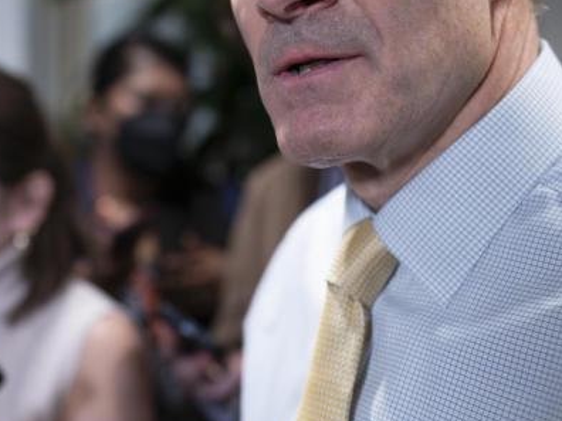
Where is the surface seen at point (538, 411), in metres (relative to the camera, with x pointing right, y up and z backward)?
(0.18, -0.14, -0.83)

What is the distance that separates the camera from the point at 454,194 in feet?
3.03

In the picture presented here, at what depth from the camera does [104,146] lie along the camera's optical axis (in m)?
2.82

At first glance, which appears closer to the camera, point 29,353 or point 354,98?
point 354,98

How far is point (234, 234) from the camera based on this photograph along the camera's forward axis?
7.77 feet

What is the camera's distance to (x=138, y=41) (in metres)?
2.91

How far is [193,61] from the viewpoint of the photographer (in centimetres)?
329

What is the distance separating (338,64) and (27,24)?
2965 mm

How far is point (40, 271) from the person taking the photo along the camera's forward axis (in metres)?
1.82

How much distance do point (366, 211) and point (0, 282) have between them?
0.94 metres

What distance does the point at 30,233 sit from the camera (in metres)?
1.87

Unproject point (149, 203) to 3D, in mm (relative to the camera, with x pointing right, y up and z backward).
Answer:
(-310, 17, -2691)

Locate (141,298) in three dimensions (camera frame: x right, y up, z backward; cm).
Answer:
(-28, -18, -231)

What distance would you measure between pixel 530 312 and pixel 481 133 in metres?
0.16

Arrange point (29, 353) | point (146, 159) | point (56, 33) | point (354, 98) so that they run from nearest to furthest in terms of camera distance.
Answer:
point (354, 98), point (29, 353), point (146, 159), point (56, 33)

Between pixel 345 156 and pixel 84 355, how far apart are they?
0.92m

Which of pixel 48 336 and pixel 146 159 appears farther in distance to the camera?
pixel 146 159

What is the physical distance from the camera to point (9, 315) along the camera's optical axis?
1.79m

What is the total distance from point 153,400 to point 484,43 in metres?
1.03

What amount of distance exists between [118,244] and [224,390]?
0.59 meters

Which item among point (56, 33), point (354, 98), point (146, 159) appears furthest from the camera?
point (56, 33)

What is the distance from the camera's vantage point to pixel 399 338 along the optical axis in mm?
940

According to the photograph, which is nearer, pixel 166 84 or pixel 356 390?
pixel 356 390
